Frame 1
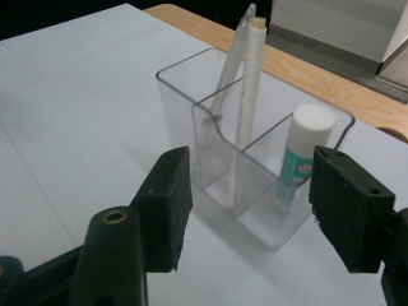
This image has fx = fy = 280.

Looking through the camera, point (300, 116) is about 16.5 centimetres away.
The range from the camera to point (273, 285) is 19.5 centimetres.
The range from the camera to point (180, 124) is 21.3 centimetres.
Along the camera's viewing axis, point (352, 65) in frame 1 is 151.8 centimetres out.
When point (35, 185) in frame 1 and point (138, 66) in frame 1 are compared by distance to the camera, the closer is point (35, 185) in frame 1.
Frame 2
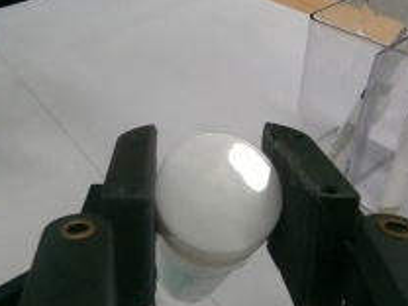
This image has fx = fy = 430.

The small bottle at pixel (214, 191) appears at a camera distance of 8.5 centimetres.
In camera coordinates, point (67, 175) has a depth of 28.4 centimetres.
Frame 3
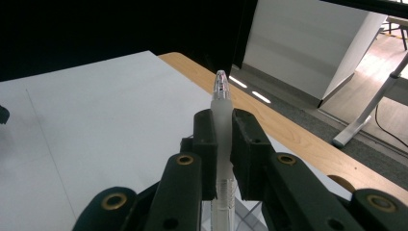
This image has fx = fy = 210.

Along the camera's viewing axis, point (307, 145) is 38.7 centimetres out.
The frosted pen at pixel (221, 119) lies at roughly 9.1 centimetres from the camera.
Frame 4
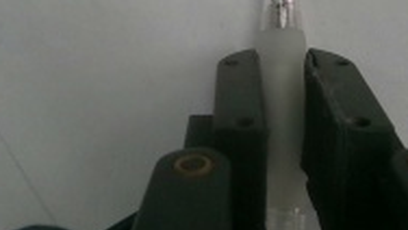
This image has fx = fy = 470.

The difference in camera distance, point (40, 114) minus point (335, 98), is 3.9 centimetres.
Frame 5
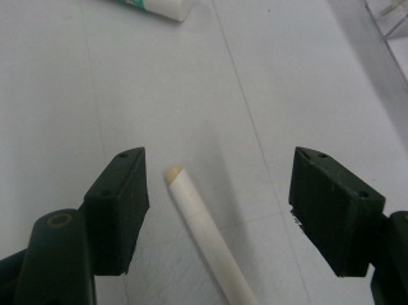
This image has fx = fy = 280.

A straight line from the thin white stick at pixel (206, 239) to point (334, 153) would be 9.4 centimetres long.
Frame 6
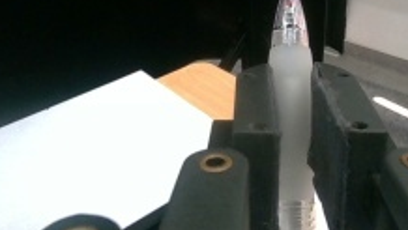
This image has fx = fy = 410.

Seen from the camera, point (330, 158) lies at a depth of 7.8 centimetres.
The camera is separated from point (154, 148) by 41.3 centimetres.
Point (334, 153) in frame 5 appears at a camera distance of 17.1 centimetres.
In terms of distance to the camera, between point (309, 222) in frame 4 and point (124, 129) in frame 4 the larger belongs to point (124, 129) in frame 4.
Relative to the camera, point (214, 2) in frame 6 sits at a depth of 120.3 centimetres.
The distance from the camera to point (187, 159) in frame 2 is 8.8 centimetres.
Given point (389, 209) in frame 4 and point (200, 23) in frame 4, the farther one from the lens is point (200, 23) in frame 4.
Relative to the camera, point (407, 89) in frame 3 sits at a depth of 120.0 centimetres.
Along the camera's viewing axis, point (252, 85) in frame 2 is 36.4 centimetres out.
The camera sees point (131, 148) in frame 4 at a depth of 11.5 centimetres.
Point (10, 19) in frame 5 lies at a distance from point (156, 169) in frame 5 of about 14.8 centimetres.
